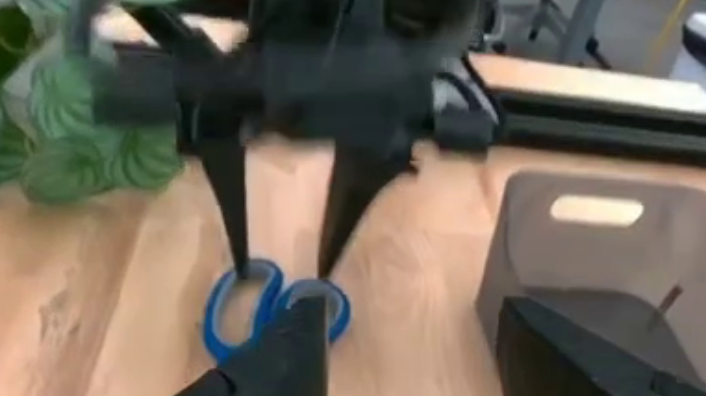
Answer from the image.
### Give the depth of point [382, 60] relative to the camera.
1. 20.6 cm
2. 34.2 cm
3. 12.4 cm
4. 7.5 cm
1

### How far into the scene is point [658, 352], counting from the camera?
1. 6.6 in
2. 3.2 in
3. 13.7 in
3

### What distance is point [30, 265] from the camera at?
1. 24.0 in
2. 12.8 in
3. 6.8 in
2

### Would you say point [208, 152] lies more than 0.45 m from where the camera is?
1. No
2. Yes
1

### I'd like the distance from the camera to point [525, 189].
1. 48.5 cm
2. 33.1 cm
2

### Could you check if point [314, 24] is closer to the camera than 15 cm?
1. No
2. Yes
1

